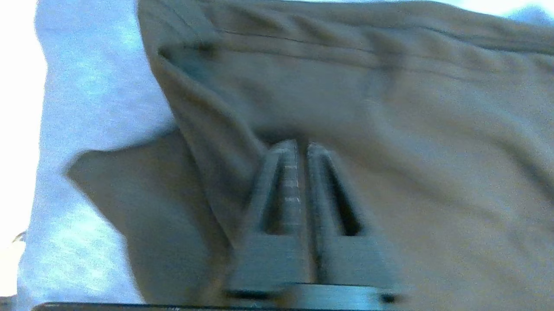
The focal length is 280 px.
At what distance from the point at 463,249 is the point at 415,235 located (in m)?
0.041

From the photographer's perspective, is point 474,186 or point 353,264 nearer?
point 353,264

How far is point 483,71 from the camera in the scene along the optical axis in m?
0.205

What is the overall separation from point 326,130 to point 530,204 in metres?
0.174

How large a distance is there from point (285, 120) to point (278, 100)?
14 mm

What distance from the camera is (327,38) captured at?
0.181 metres

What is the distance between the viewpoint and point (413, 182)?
18.4 cm

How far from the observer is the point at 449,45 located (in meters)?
0.198

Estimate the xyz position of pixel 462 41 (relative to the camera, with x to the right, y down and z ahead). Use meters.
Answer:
(0.135, -0.087, 0.205)

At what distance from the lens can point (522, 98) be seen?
0.686 ft

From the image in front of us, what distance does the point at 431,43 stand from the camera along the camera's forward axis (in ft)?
0.637

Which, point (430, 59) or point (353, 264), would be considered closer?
point (353, 264)

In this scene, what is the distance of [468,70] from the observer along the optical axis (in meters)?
0.203

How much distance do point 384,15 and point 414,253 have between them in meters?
0.160

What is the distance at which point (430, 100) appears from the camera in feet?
0.634

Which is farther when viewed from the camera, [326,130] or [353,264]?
[326,130]

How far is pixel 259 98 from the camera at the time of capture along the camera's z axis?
0.552 ft

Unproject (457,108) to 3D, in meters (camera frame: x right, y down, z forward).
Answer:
(0.126, -0.036, 0.196)

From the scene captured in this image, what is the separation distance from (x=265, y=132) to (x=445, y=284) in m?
0.154

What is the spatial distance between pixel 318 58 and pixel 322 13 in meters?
0.029

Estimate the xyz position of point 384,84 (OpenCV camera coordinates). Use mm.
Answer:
(71, -50, 187)
